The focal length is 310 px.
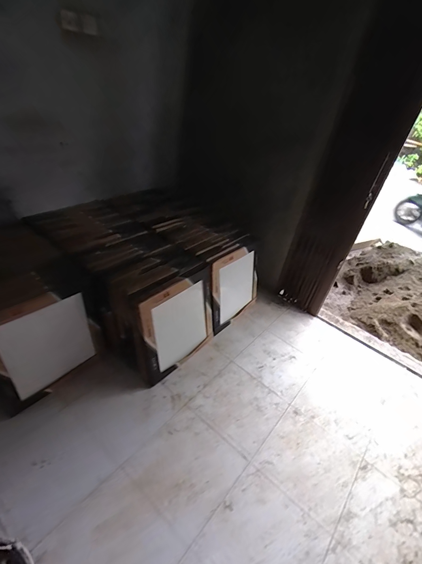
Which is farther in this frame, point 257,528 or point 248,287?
point 248,287

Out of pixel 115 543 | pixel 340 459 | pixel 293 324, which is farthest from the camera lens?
pixel 293 324

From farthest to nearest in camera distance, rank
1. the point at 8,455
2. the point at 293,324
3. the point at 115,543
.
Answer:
the point at 293,324, the point at 8,455, the point at 115,543

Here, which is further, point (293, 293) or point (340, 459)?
point (293, 293)

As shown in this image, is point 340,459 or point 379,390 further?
point 379,390

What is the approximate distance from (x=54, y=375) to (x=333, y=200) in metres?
1.792

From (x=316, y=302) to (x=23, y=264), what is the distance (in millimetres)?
1789

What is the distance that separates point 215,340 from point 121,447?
77.3 centimetres

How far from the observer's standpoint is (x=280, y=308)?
7.357ft

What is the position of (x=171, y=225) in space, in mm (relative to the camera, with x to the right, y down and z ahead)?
(-257, -361, 1967)

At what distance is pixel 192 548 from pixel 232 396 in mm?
633

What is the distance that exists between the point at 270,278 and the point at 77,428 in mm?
1509

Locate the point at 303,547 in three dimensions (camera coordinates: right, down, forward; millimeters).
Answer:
(343, 985, 1138)

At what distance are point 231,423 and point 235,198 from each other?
1.389m

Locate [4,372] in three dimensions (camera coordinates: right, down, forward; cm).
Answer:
(-82.9, 36.4, 122.8)

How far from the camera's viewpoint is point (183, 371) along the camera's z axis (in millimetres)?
1622

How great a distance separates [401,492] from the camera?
52.45 inches

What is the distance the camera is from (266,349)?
187.7 cm

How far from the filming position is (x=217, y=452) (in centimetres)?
135.9

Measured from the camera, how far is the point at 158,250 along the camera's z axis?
172.4cm

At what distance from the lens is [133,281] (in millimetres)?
1464

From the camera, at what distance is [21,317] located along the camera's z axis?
46.00 inches

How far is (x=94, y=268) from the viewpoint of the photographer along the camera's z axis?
1.454 metres
